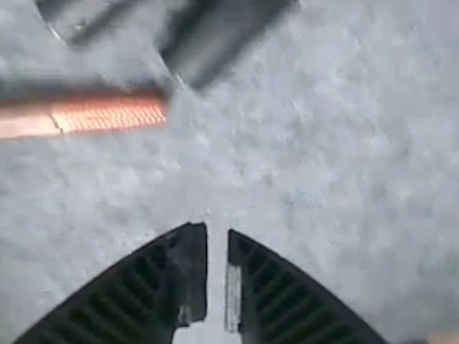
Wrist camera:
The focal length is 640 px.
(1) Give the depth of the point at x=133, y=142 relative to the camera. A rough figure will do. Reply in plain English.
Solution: Maybe 189 millimeters.
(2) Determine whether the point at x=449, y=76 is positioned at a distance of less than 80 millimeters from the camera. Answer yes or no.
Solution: No
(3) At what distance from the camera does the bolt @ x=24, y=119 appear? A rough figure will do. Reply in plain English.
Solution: Roughly 172 millimeters.
